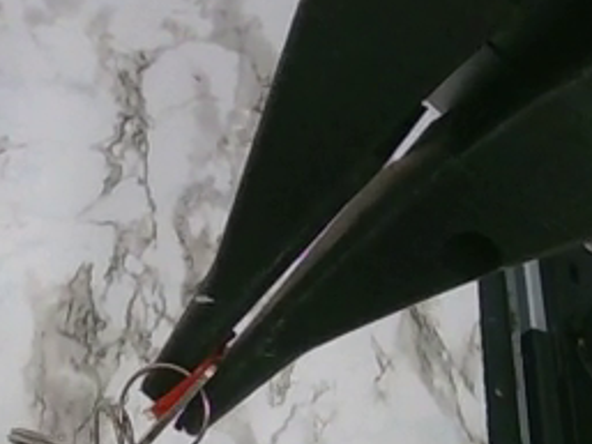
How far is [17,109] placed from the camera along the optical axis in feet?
1.354

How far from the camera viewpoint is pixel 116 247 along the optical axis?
1.292 ft

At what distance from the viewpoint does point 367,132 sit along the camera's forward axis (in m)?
0.119

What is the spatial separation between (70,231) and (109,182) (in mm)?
37

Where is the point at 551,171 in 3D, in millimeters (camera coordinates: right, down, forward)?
(28, -5, 105)

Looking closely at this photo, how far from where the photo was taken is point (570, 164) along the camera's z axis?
0.103m

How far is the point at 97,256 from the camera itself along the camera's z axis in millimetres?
385

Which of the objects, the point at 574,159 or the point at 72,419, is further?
the point at 72,419

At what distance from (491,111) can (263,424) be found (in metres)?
0.288

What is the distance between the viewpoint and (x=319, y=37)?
4.42 inches

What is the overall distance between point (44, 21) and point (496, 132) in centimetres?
39.0

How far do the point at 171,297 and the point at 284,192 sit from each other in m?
0.266

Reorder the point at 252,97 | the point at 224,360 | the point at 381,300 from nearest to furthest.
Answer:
the point at 381,300
the point at 224,360
the point at 252,97

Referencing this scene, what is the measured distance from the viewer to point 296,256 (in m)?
0.143

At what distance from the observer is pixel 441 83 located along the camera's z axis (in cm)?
10.6

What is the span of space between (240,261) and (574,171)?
0.057 meters

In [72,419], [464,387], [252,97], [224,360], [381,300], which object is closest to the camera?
[381,300]

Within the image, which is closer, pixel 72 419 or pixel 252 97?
pixel 72 419

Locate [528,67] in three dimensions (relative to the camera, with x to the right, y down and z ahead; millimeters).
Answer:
(24, -16, 102)

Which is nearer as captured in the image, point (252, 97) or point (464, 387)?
point (464, 387)

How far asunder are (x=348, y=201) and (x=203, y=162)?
1.066 feet

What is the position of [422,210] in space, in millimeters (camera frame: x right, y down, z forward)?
(16, -1, 122)

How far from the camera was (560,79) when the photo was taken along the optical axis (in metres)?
0.094
